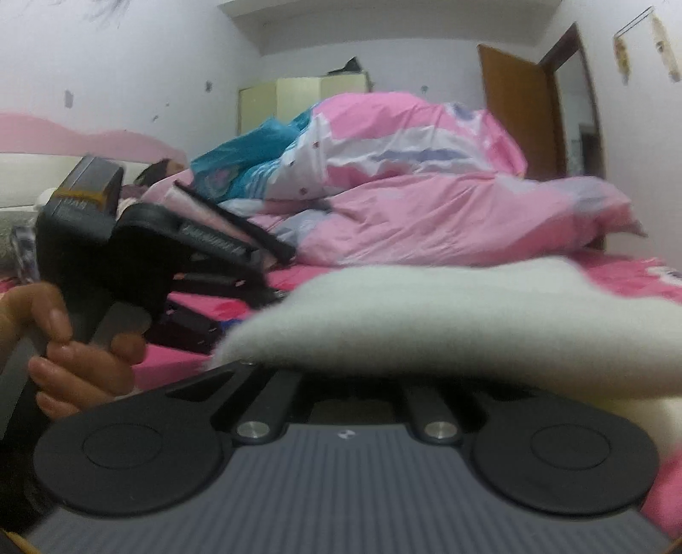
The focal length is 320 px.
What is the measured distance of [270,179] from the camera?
2.800ft

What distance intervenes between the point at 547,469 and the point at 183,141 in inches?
86.27

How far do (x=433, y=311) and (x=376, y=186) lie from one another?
73.1cm

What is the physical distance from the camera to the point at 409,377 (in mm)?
78

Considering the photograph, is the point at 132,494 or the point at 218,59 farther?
the point at 218,59

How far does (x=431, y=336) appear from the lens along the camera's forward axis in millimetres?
78

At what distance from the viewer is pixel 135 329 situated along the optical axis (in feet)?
0.489

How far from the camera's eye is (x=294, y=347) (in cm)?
8.4

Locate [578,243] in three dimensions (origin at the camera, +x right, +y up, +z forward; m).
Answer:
(0.517, 0.045, 0.573)

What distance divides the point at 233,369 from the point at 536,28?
336.7 centimetres

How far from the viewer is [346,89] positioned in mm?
2214

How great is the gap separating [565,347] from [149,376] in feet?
0.871

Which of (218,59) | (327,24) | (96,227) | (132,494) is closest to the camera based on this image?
(132,494)

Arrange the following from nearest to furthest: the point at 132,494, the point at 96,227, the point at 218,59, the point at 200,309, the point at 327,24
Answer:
1. the point at 132,494
2. the point at 96,227
3. the point at 200,309
4. the point at 218,59
5. the point at 327,24

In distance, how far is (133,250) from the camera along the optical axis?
0.441 ft

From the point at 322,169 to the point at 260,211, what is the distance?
22.0 centimetres

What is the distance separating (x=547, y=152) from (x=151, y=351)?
9.768ft

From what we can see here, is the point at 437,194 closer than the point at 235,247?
No

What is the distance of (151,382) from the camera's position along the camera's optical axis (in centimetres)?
19.7

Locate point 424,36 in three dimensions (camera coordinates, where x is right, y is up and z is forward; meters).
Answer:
(0.704, 2.083, 2.306)

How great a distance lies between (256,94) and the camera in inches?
92.16

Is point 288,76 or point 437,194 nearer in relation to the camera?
point 437,194

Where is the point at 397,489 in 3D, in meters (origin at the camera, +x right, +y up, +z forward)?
(0.008, -0.036, 0.041)
